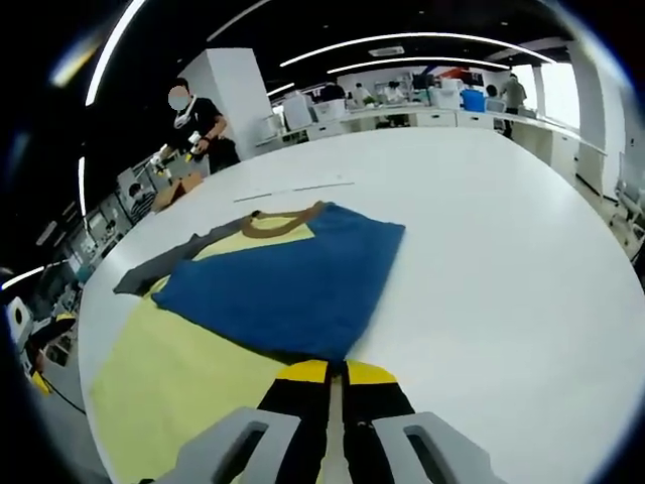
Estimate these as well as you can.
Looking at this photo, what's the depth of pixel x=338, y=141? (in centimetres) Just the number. 69.6
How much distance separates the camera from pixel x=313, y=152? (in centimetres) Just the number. 63.3
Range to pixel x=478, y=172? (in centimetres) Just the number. 27.7
